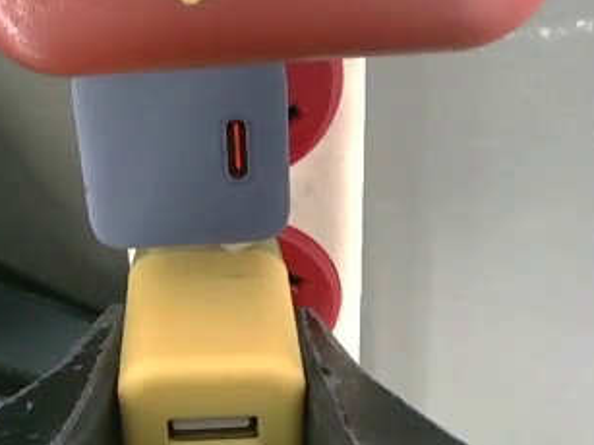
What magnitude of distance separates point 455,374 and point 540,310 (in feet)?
0.088

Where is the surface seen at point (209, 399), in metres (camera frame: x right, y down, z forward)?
(-0.012, 0.023, 0.099)

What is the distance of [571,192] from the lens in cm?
17.4

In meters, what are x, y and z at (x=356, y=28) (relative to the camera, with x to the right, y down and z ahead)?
(0.006, -0.018, 0.072)

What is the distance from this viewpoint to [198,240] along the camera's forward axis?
0.345 ft

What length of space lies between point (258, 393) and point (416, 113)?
8.7cm

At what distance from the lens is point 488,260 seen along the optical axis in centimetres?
18.2

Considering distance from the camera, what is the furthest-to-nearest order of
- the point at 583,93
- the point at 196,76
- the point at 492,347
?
the point at 492,347, the point at 583,93, the point at 196,76

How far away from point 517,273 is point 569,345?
0.081 ft

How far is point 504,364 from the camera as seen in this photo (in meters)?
0.195

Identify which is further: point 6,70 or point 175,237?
point 6,70

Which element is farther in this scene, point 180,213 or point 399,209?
point 399,209

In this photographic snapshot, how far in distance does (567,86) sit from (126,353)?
11.0 centimetres

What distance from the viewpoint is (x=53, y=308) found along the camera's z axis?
0.181 meters

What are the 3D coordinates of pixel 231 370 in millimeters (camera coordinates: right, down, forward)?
(-9, 20, 100)

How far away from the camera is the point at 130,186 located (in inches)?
3.97

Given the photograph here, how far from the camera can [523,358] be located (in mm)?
194

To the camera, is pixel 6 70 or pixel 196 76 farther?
pixel 6 70

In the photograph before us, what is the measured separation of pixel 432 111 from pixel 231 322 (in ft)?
0.261

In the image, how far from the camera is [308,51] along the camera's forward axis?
7.4 cm

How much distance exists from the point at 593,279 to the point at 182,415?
0.124 metres

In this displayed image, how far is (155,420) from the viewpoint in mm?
89

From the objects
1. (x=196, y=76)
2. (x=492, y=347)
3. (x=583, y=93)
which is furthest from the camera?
(x=492, y=347)
